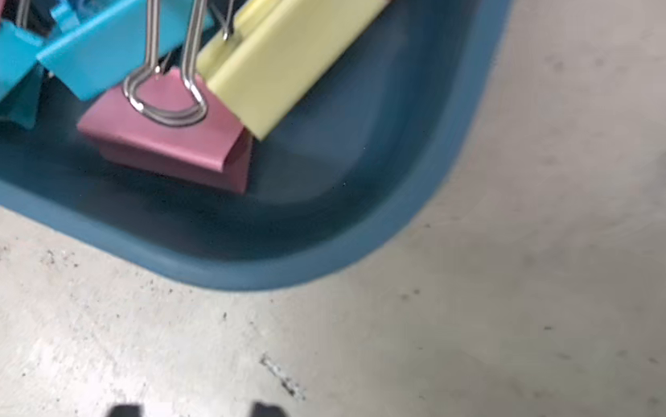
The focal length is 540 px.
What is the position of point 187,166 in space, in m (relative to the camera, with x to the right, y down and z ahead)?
(-0.044, -0.012, 0.158)

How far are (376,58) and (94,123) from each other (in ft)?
0.30

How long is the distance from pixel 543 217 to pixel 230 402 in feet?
0.34

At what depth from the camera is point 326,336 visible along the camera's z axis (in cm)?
17.1

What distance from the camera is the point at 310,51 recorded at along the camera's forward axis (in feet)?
0.50

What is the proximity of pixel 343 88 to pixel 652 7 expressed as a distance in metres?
0.09

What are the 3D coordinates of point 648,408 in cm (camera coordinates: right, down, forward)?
(7.6, 4.5, 16.9)

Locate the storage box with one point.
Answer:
[184, 269]

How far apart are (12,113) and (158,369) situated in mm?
93

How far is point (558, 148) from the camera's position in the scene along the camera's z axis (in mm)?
171

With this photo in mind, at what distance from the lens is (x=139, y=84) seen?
15.5 cm

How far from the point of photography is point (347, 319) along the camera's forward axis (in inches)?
6.74

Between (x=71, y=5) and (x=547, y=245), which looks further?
(x=547, y=245)

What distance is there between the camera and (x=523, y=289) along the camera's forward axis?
17.0 centimetres

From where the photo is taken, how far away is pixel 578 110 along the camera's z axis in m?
0.17

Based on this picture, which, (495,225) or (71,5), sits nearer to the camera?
(71,5)

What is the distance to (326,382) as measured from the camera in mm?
171
